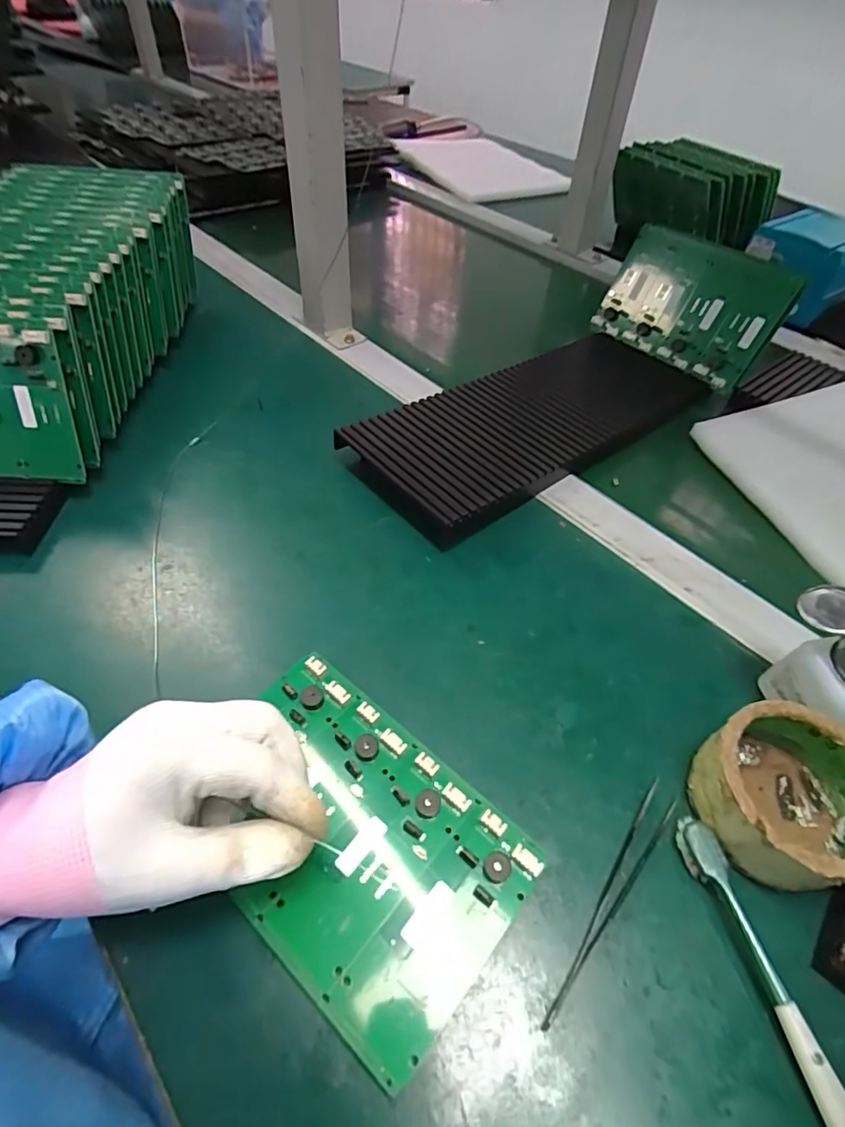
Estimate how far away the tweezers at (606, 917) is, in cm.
27.6
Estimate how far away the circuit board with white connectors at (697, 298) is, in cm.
59.0
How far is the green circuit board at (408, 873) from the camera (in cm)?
28.5
